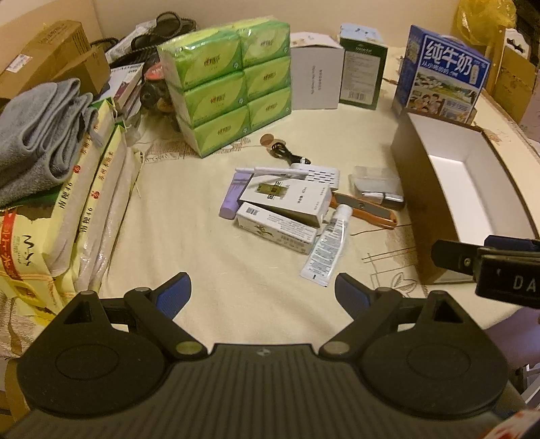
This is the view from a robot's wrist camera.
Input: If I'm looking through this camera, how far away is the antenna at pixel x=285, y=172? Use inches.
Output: 15.8
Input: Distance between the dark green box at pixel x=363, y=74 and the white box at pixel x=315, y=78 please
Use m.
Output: 0.140
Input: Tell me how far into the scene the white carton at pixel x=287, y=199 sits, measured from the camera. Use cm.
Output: 38.1
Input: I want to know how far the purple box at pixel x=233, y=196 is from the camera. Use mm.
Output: 431
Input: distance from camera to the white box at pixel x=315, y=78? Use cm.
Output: 55.2
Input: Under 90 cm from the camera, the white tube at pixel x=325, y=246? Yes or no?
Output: Yes
